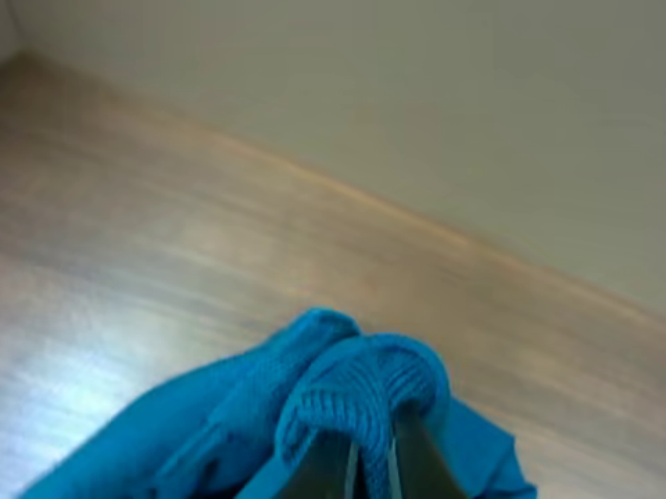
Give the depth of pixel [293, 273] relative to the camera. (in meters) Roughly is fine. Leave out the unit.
0.55

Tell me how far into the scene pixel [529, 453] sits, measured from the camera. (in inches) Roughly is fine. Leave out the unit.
19

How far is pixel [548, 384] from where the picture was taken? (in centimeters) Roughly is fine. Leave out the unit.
54

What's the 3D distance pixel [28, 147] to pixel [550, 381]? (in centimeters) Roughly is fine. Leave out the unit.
70

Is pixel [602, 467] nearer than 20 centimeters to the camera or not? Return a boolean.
false

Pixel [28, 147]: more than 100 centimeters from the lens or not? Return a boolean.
false

